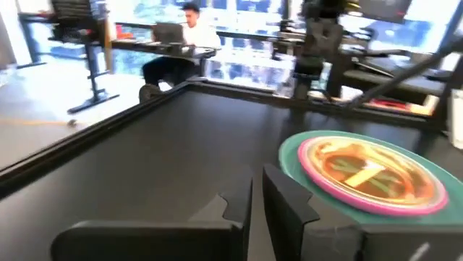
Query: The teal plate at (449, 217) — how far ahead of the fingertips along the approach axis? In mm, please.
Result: 127
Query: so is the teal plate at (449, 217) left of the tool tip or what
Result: nope
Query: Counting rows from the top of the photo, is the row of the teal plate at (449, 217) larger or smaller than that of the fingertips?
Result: larger
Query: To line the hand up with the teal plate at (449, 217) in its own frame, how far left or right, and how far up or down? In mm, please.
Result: 243 to the right and 131 down
